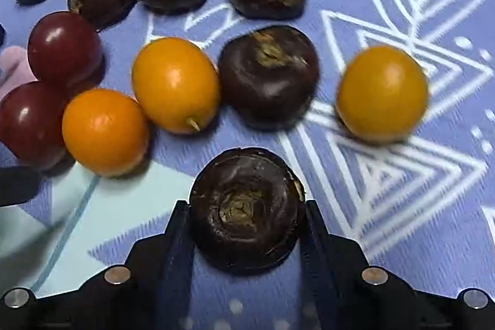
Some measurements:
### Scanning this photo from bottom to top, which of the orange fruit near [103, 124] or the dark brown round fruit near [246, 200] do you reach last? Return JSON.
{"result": "the orange fruit"}

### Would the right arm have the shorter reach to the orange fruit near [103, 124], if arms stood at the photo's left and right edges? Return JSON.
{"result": "no"}

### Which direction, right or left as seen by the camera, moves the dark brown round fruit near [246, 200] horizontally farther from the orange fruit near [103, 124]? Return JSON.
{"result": "right"}

